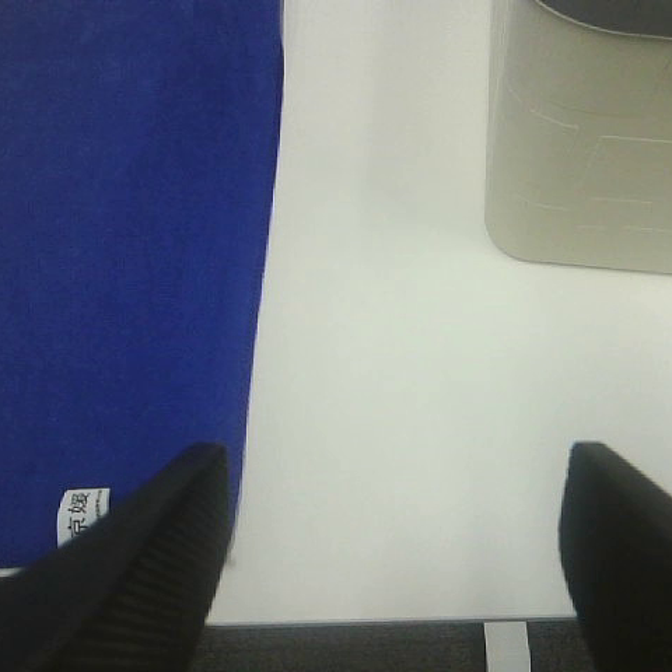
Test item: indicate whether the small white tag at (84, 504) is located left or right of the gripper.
Left
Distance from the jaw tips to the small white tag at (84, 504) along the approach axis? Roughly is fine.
~21 cm
